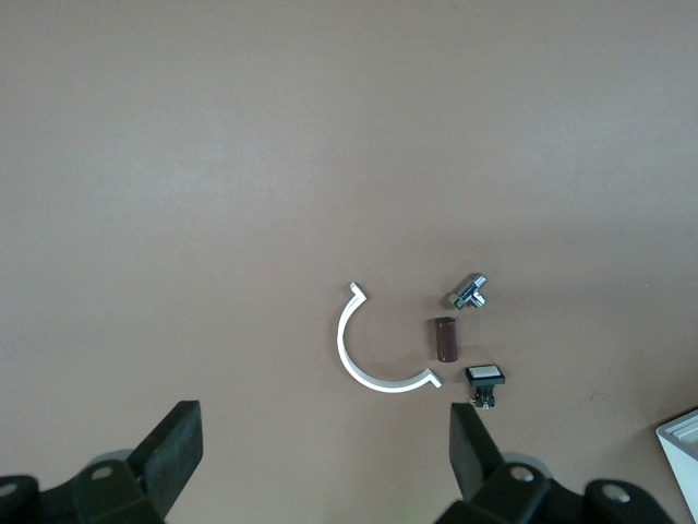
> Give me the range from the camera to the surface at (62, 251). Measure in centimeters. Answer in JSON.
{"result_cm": 61.4}
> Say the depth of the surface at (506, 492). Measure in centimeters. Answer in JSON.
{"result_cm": 9.9}
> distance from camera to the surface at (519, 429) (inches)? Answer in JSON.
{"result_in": 25.9}
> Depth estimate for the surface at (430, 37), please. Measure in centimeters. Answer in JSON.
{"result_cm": 56.8}
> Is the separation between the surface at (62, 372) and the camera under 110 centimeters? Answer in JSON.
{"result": true}
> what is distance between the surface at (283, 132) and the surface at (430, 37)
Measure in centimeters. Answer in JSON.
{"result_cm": 23.7}
